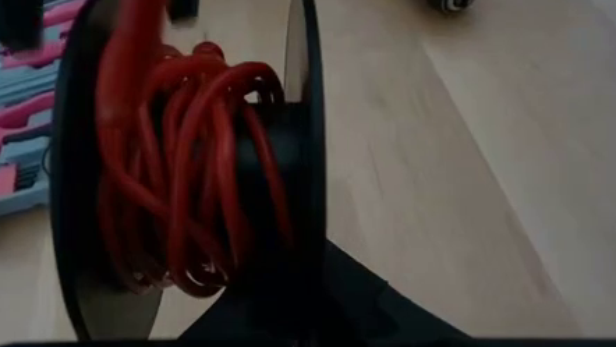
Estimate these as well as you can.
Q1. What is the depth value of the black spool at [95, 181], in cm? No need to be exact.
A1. 9 centimetres.

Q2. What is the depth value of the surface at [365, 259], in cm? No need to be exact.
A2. 27 centimetres.

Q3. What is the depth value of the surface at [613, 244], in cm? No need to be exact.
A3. 25 centimetres.

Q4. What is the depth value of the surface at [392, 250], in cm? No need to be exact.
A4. 27 centimetres.

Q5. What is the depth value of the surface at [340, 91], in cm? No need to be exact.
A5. 35 centimetres.

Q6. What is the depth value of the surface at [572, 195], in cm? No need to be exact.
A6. 27 centimetres.

